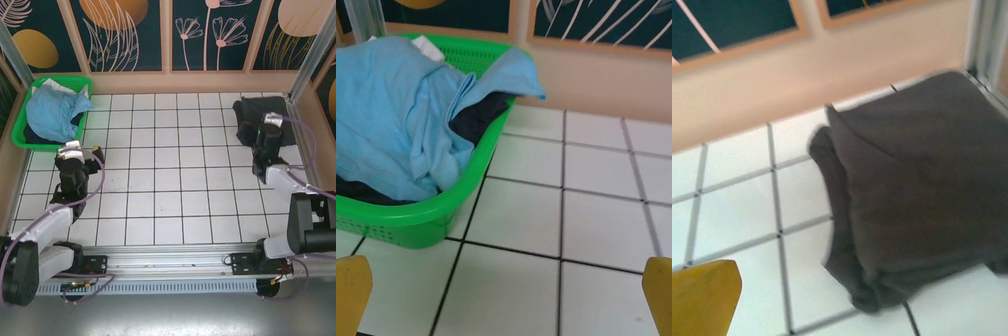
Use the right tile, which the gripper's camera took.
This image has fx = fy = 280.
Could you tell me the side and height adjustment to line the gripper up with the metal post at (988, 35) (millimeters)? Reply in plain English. 177 mm right and 71 mm up to line up with the metal post at (988, 35).
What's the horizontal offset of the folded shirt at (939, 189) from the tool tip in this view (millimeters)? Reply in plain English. Looks like 65 mm right.
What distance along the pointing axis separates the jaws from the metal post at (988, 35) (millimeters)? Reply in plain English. I'd say 395 mm.
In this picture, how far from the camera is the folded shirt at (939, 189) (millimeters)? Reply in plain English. 265 mm, roughly.
